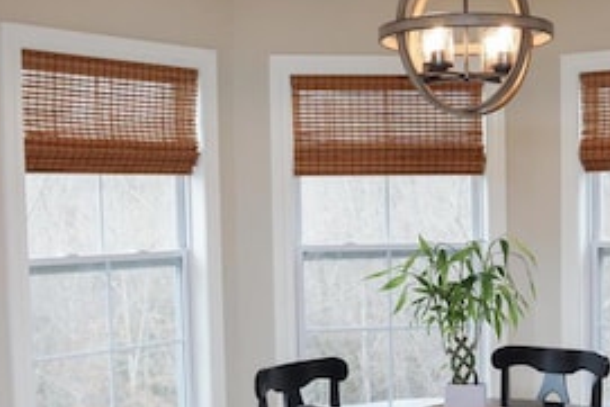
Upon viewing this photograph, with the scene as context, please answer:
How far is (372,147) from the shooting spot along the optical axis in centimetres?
510

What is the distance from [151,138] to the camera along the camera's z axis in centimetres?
474

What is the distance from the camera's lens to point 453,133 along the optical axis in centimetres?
512

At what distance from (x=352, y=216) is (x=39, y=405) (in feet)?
5.24

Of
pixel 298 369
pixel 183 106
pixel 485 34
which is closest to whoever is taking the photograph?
pixel 485 34

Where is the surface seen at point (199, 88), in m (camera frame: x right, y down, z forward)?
(-0.44, -0.48, 4.93)

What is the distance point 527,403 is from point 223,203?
1.66m

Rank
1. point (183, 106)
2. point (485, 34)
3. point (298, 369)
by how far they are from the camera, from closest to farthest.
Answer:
point (485, 34) → point (298, 369) → point (183, 106)

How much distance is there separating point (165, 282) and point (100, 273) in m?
0.33

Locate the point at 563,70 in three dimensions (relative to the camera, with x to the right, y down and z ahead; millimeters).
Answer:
(1147, -590, 5038)

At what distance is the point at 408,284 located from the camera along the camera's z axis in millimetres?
5156

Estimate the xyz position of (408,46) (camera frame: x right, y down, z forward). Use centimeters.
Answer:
(30, -45, 334)

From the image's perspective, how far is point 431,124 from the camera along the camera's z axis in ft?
16.8

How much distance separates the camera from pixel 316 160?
5.08 m

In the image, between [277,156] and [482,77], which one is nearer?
[482,77]

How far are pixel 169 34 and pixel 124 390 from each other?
1470 mm

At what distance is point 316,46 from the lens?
201 inches

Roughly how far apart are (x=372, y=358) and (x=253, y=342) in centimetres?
56

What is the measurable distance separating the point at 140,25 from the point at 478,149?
1.55 meters

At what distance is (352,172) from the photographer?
5.08m

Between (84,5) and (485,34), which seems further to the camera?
(84,5)

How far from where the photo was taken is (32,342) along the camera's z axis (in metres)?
4.39

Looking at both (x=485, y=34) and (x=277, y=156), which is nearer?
(x=485, y=34)
